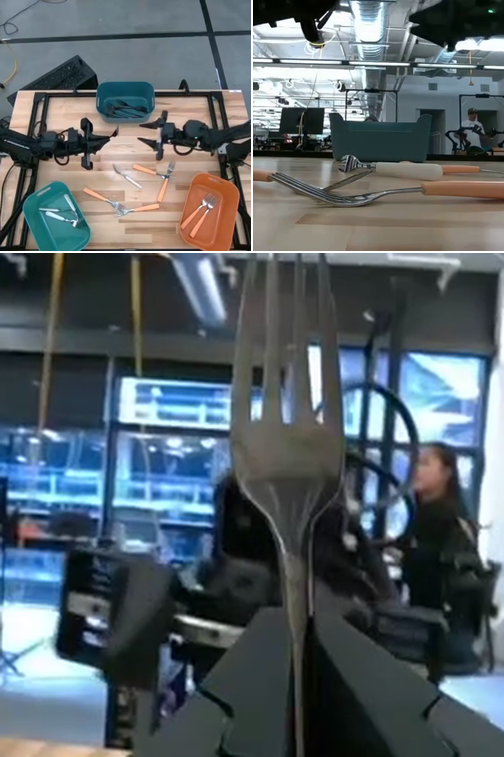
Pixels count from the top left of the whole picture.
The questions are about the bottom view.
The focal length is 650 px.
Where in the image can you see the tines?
(275, 333)

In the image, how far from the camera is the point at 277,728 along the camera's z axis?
0.066m

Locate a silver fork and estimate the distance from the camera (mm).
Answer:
(287,456), 112 mm

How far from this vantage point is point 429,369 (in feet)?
15.470

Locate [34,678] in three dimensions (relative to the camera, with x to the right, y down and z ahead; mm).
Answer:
(-1181, 944, 3446)

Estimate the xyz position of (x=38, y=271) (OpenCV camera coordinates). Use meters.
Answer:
(-1.542, -1.680, 4.683)

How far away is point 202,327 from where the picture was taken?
4.671m

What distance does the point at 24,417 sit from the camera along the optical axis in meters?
4.643

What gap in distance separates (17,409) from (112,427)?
706 mm

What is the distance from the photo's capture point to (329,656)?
86mm

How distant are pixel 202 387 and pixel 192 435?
0.350 metres

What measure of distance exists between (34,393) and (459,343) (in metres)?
3.063

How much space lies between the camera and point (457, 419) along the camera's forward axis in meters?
4.665

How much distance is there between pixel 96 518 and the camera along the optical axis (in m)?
4.420

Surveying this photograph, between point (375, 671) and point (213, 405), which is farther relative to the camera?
point (213, 405)

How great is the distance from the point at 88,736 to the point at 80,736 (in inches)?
1.35

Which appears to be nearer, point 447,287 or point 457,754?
point 457,754

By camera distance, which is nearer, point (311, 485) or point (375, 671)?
point (375, 671)

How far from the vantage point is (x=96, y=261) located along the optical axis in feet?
15.385
